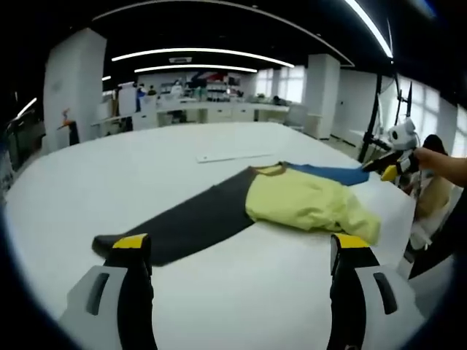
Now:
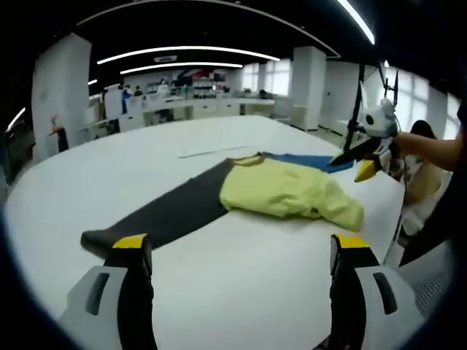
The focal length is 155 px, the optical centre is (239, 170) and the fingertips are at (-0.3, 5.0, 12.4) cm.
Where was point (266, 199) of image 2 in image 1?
[293, 212]
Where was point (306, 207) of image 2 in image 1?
[330, 221]
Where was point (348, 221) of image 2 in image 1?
[366, 235]
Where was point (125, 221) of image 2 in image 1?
[143, 226]
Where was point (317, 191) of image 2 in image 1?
[340, 205]
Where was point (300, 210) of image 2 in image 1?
[324, 224]
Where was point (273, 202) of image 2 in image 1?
[301, 215]
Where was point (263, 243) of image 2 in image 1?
[289, 255]
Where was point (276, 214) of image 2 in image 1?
[301, 227]
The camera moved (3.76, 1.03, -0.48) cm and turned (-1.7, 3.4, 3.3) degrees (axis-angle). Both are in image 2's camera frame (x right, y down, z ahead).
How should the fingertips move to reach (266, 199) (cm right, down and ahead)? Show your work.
In image 1: (293, 212)
Lens distortion: too large to triangulate
Depth by eye: about 27.9 cm
Right of the camera = (x - centre x) * depth / focal length = (266 - 239) * 27.9 / 155 = 4.9 cm
Down from the camera = (y - centre y) * depth / focal length = (199 - 170) * 27.9 / 155 = 5.2 cm
Offset = (right, down, depth) - fingertips = (4.9, 5.2, 27.9) - (-0.3, 5.0, 12.4) = (5.2, 0.2, 15.5) cm
Would closing now pinch that exact spot? no
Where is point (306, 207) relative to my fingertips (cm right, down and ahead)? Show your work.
In image 1: (330, 221)
Lens distortion: too large to triangulate
Depth by eye: about 25.7 cm
Right of the camera: about 12.0 cm
Down from the camera: about 6.6 cm
Offset = (right, down, depth) - fingertips = (12.0, 6.6, 25.7) - (-0.3, 5.0, 12.4) = (12.3, 1.6, 13.3) cm
Would closing now pinch that exact spot? no
